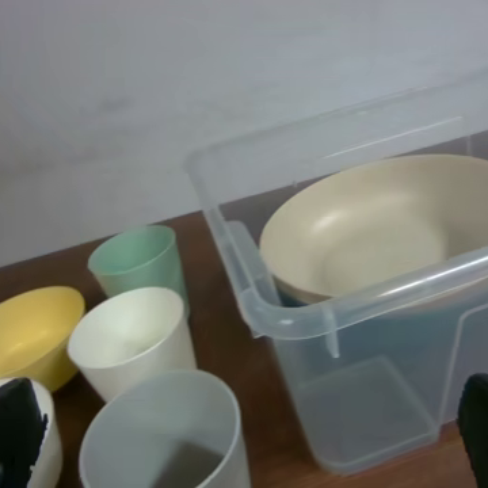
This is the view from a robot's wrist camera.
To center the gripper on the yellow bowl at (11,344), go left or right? left
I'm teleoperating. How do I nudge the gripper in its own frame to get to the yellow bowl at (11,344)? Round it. left 23 centimeters; down 20 centimeters; forward 26 centimeters
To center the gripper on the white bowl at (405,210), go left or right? right
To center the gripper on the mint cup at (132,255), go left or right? left
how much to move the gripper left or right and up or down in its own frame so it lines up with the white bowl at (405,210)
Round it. right 14 centimeters; down 8 centimeters
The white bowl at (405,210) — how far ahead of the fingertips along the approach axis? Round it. 32 centimeters
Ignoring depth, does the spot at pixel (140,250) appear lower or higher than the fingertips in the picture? higher
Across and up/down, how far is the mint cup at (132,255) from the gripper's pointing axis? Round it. left 11 centimeters; down 11 centimeters
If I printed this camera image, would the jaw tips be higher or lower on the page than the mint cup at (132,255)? lower
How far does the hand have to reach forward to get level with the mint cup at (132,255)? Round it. 28 centimeters
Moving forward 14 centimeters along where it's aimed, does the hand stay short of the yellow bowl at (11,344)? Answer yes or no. yes
